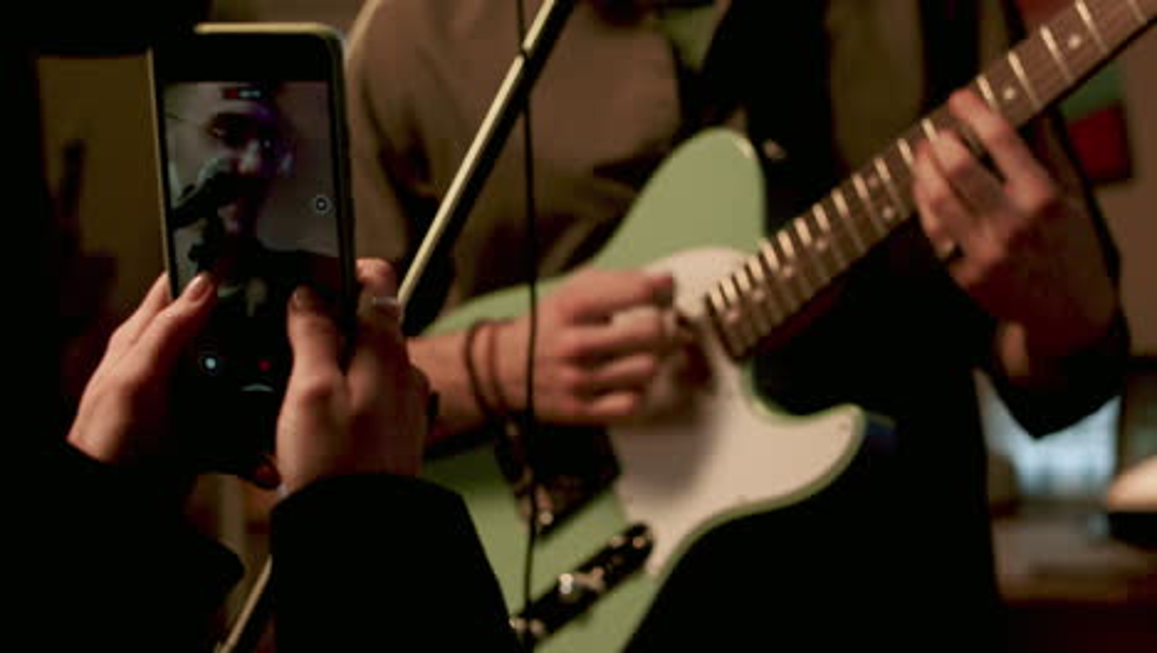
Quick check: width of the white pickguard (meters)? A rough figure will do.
0.2 meters
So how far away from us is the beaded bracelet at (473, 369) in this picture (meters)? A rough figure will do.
1.4 meters
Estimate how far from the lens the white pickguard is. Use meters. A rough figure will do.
1.4 meters
